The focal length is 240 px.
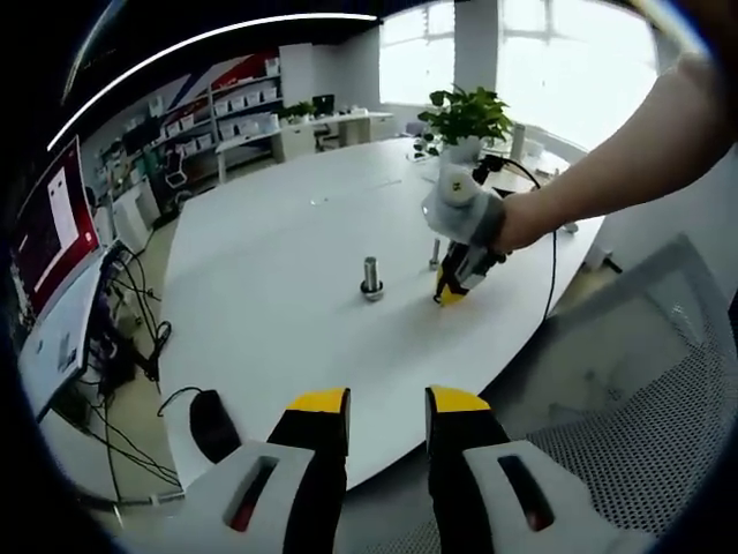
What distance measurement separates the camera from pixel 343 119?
2.709 metres

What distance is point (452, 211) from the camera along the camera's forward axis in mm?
225

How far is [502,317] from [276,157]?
13.020 feet

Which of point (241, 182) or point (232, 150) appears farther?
point (232, 150)

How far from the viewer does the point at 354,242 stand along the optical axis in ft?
1.590

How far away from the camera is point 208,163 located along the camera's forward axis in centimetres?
355.0

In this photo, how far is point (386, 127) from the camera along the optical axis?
9.681 ft

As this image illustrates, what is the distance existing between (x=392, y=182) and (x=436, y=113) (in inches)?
17.96

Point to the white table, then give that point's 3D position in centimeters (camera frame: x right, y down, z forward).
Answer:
(278, 249), at (-22.3, -6.5, 47.9)

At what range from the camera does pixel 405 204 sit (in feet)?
1.993

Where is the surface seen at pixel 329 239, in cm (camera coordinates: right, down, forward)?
(-11.5, -8.6, 49.7)

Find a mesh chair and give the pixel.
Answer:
[646, 382]

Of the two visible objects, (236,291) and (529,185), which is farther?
(529,185)

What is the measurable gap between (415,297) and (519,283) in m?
0.198

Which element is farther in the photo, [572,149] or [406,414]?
[572,149]

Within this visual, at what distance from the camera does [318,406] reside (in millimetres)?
88

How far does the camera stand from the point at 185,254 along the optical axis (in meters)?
0.489

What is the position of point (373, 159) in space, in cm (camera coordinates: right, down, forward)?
(-4.7, -50.8, 93.9)

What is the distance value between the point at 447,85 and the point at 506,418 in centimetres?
356.8
